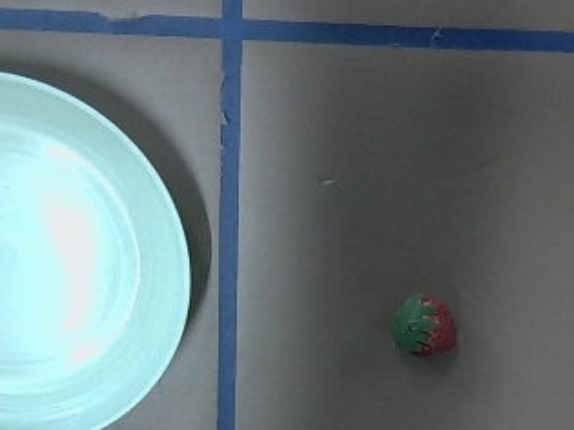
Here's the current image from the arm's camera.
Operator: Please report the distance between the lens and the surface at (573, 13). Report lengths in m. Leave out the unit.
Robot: 0.415
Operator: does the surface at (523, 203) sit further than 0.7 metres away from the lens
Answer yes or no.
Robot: no
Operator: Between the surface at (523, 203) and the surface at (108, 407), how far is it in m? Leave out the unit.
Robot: 0.243
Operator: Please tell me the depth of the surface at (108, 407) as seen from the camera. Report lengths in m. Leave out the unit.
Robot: 0.452
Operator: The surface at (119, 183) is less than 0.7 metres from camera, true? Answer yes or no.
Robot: yes
